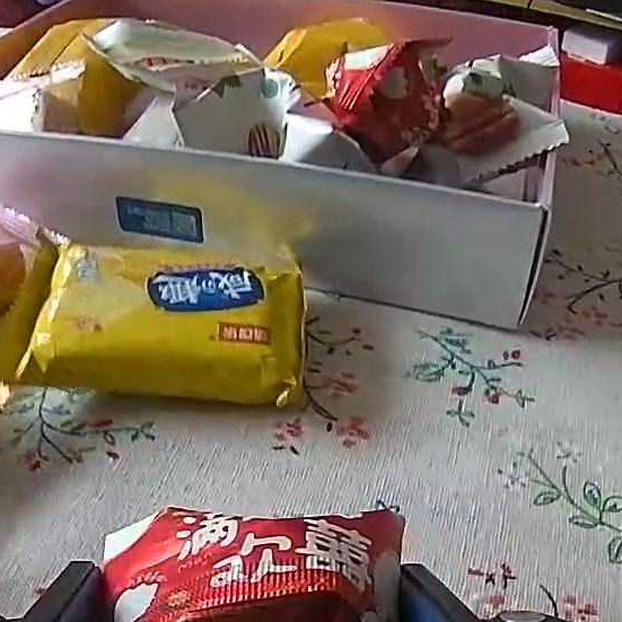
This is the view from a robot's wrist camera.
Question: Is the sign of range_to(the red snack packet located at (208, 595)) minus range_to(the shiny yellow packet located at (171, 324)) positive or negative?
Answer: negative

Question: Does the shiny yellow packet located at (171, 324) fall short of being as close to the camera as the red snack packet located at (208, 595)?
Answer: yes

